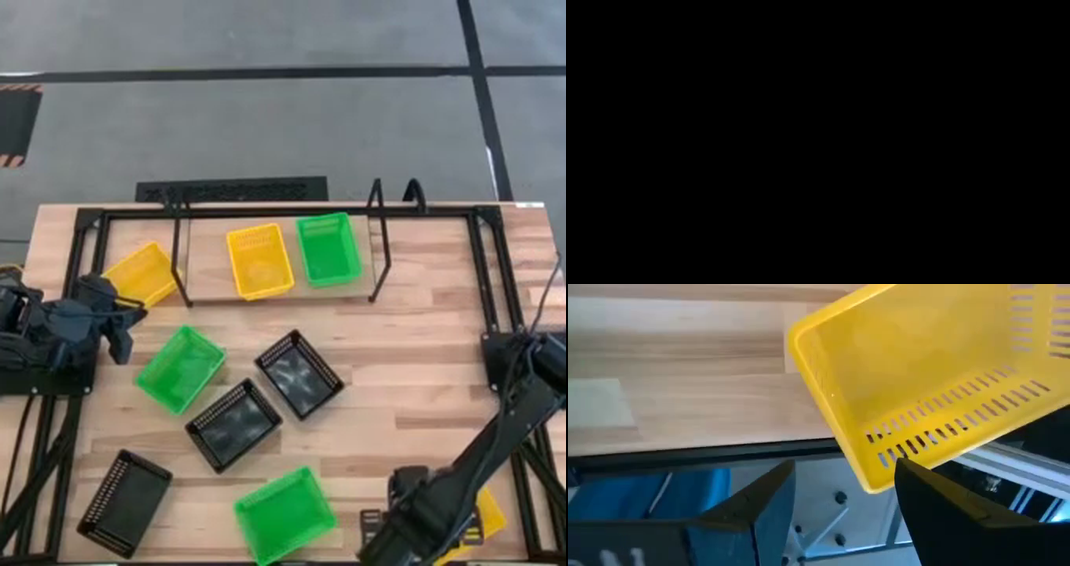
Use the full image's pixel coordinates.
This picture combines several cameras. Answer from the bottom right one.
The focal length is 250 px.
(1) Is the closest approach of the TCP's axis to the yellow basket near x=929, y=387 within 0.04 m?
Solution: No.
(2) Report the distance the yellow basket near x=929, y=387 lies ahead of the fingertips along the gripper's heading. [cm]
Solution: 10.5 cm.
